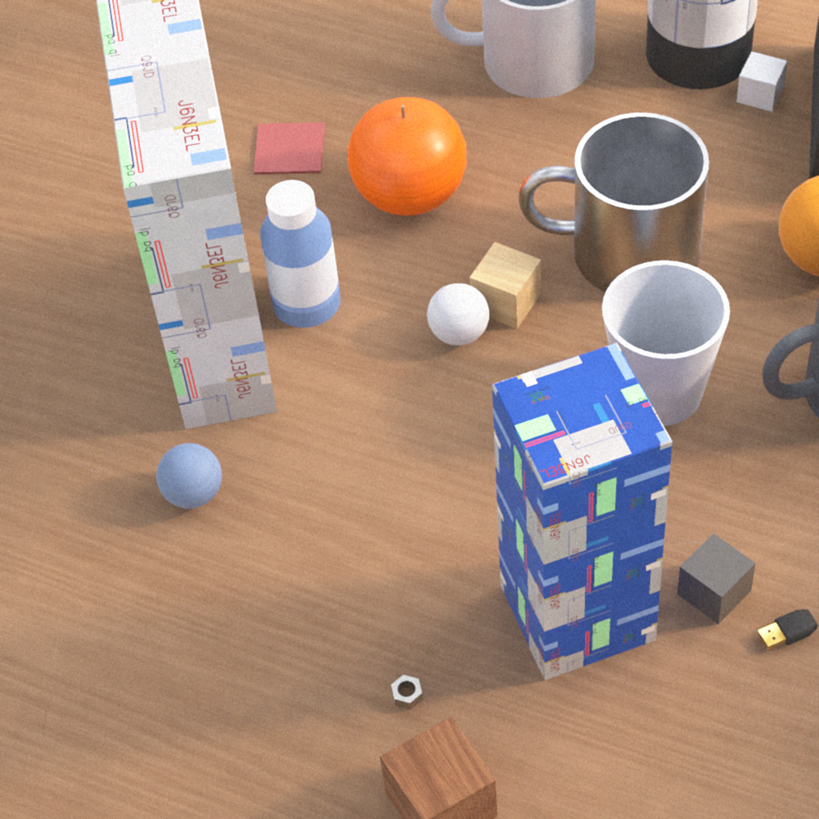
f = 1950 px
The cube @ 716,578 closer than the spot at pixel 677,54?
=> yes
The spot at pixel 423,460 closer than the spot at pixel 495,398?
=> no
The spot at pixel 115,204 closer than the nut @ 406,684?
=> no
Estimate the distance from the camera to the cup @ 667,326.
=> about 122.6 centimetres
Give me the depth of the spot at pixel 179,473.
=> about 117.5 centimetres
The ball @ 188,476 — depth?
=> about 117.5 centimetres
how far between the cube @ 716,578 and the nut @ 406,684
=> about 18.7 centimetres
